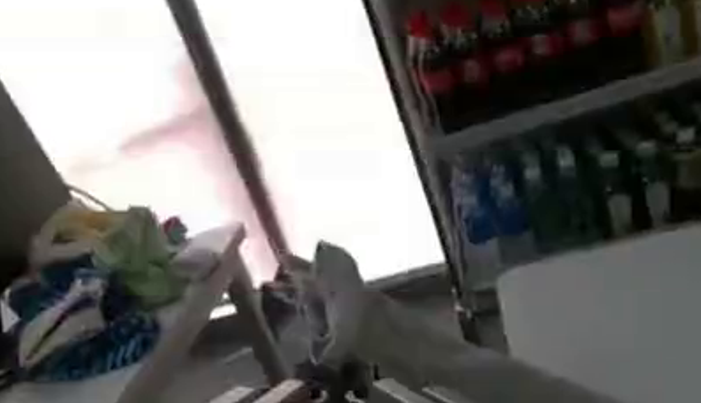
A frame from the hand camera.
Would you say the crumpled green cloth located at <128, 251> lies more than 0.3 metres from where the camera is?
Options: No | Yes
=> Yes
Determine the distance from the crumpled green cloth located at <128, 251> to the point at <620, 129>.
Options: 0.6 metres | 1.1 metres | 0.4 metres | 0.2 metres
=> 1.1 metres
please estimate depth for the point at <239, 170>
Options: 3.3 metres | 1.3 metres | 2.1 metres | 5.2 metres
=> 2.1 metres
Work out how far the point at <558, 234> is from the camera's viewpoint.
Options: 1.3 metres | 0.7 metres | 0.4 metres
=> 1.3 metres
